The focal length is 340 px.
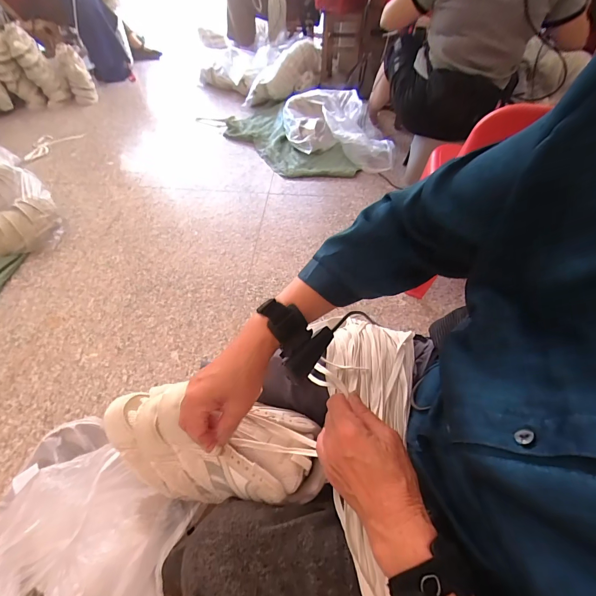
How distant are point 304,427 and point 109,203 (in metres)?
1.441

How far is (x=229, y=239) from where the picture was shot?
4.254ft

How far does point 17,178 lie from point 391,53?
158.3 cm

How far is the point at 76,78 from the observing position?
6.920 ft

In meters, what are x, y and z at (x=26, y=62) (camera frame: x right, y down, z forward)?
(-1.607, -1.395, 1.990)

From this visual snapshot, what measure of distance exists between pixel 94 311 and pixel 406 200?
1074 millimetres

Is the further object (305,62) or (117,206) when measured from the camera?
(305,62)

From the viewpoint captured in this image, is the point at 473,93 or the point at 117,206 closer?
the point at 473,93

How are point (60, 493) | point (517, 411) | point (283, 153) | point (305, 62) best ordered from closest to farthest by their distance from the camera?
point (517, 411), point (60, 493), point (283, 153), point (305, 62)

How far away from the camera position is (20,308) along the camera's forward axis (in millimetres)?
1091

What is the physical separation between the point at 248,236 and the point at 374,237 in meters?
1.011

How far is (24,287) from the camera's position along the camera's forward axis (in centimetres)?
115.0

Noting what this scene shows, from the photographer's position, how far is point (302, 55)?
205.6 cm

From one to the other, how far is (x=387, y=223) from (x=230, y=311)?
2.653 ft

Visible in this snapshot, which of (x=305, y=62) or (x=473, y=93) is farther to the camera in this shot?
(x=305, y=62)

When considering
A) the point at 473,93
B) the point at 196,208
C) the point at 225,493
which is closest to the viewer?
the point at 225,493

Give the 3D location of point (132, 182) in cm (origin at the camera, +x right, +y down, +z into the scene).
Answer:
(-76.8, -53.5, 155.6)

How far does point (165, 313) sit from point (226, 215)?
51.9 cm

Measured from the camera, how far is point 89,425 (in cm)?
74.6

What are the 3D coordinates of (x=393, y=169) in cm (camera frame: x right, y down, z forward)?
(43.6, -58.7, 153.4)

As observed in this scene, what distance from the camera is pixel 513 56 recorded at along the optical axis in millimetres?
1081

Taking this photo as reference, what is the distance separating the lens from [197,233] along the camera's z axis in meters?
1.316

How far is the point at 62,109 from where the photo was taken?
2096 millimetres
